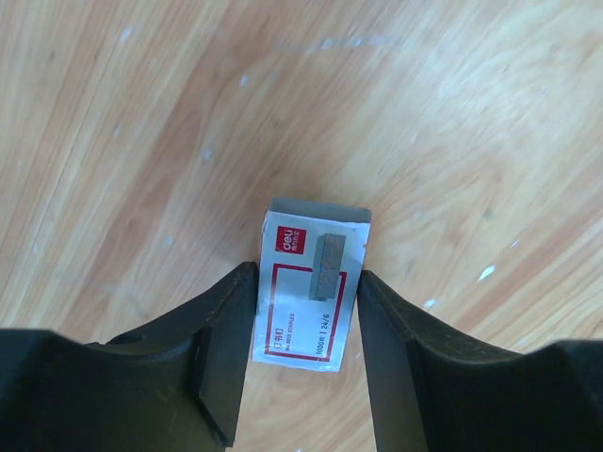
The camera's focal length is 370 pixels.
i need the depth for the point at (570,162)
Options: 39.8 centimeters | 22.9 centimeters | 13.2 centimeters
13.2 centimeters
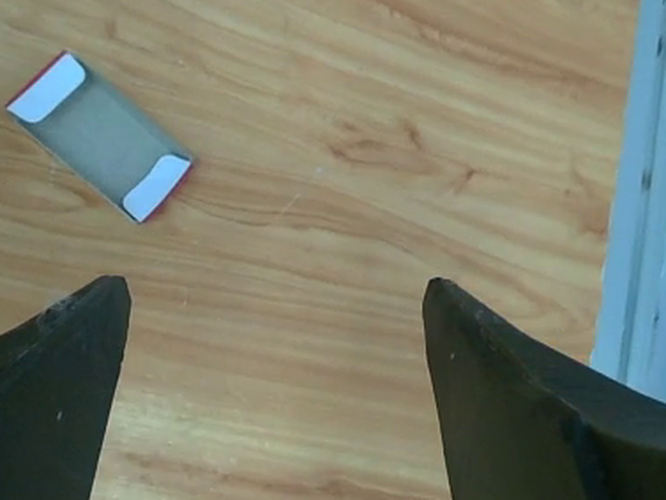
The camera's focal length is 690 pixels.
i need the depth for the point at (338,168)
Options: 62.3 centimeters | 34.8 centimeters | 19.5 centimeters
34.8 centimeters
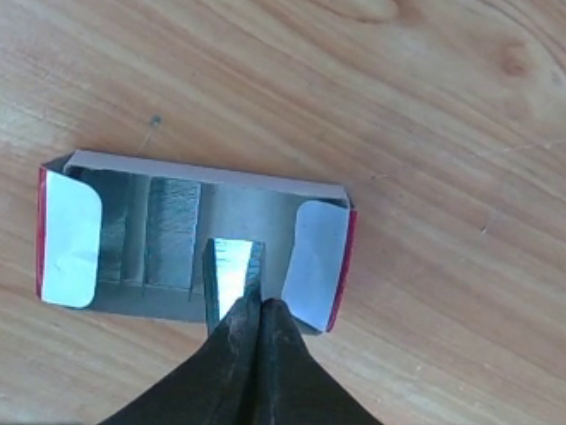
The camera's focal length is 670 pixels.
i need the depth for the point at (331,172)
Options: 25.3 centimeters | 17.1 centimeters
17.1 centimeters
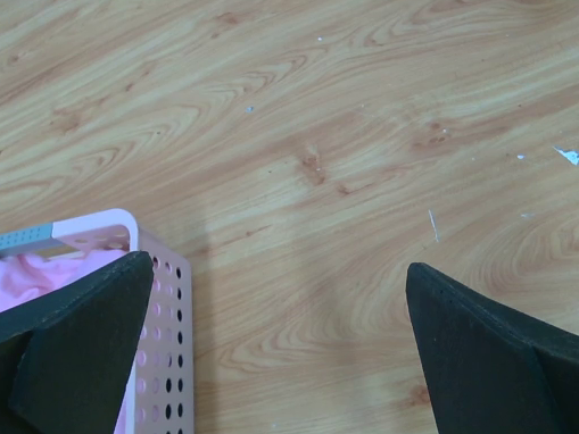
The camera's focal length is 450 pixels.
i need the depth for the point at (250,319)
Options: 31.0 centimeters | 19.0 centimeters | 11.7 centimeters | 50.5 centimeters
31.0 centimeters
